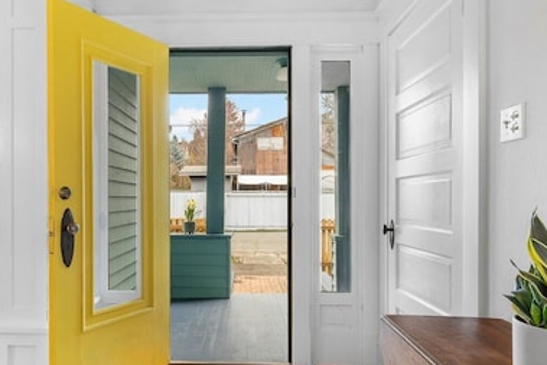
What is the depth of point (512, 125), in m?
1.471
